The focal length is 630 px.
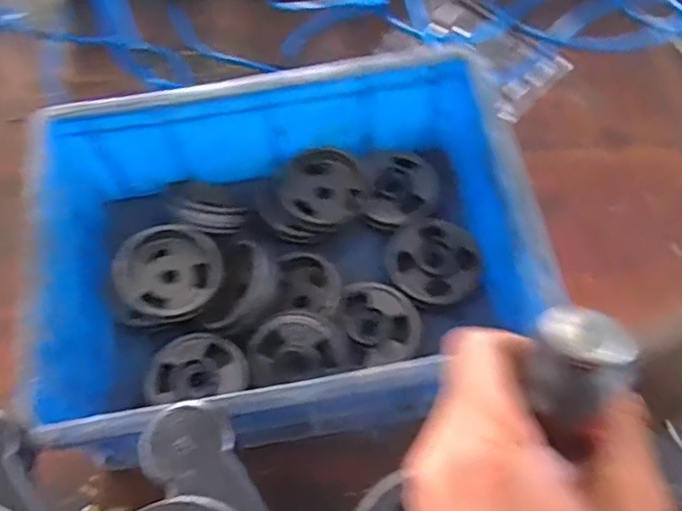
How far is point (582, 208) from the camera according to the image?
64.8 cm

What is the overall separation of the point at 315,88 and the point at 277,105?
4.2cm

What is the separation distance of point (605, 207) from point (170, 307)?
17.48 inches

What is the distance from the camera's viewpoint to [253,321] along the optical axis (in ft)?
1.85

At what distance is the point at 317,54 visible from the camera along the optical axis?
759 millimetres

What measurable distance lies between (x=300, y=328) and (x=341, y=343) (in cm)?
4.0

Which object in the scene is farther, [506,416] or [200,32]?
[200,32]

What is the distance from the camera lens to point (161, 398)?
0.56 metres

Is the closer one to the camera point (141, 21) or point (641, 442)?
point (641, 442)

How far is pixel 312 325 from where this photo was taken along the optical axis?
53.9cm

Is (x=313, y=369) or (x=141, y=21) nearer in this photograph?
(x=313, y=369)

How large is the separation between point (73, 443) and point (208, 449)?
0.386 ft

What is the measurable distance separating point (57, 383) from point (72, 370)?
0.095ft

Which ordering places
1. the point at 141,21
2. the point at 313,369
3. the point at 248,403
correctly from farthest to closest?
the point at 141,21, the point at 313,369, the point at 248,403

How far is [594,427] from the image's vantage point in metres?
0.21

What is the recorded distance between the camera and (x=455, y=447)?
209 millimetres

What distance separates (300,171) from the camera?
2.130 ft

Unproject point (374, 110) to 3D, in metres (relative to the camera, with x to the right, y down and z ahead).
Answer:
(0.032, -0.141, 0.618)

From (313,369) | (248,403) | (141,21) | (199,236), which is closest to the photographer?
(248,403)

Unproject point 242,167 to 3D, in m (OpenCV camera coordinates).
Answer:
(-0.102, -0.092, 0.662)

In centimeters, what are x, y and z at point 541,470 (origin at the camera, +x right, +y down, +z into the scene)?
(6.2, 6.7, 19.7)

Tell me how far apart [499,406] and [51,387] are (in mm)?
387

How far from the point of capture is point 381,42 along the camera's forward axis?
0.76 meters
